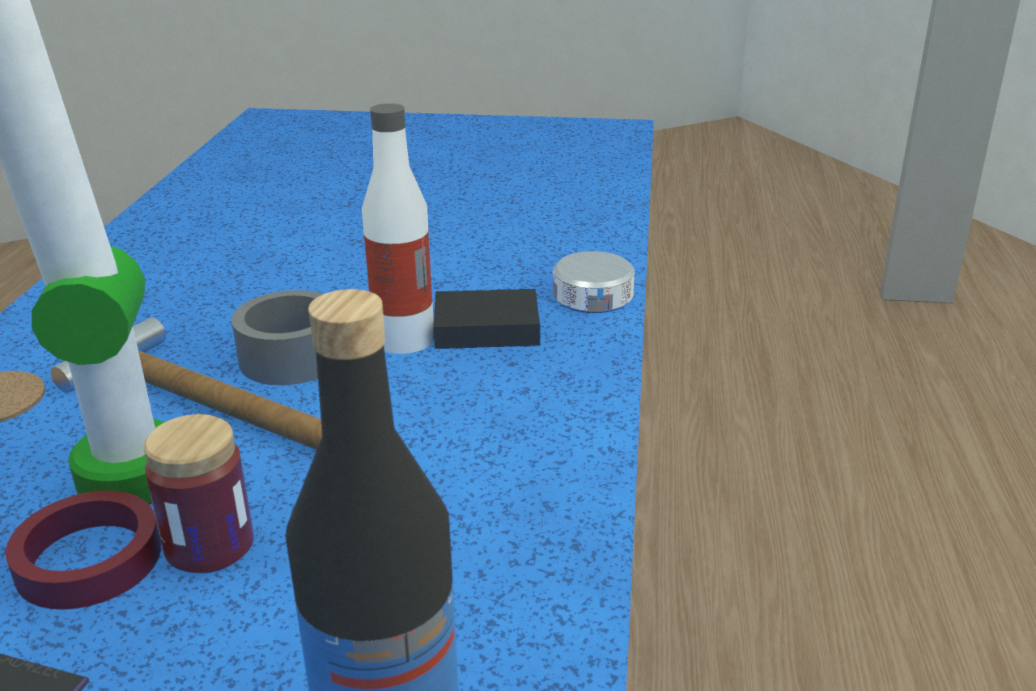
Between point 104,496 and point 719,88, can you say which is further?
point 719,88

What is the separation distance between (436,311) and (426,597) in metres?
0.567

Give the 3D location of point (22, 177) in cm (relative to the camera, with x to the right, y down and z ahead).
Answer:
(-32.2, -10.9, 67.3)

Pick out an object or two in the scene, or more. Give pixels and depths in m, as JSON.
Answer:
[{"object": "box", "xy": [486, 319], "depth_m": 1.002}]

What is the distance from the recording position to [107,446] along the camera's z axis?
77.8cm

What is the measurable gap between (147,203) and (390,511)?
102.0cm

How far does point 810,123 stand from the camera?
372.0 cm

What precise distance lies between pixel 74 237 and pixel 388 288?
32.0 cm

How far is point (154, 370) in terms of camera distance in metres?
0.930

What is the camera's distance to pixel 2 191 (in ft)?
9.872

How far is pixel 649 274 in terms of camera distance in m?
2.840

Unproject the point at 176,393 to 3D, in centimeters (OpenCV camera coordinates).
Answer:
(-30.4, 4.3, 92.3)

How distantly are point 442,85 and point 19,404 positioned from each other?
2724mm

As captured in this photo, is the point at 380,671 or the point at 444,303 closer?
the point at 380,671

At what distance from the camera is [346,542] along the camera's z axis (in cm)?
44.9

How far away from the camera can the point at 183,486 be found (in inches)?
26.98

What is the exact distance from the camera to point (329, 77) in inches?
129.46
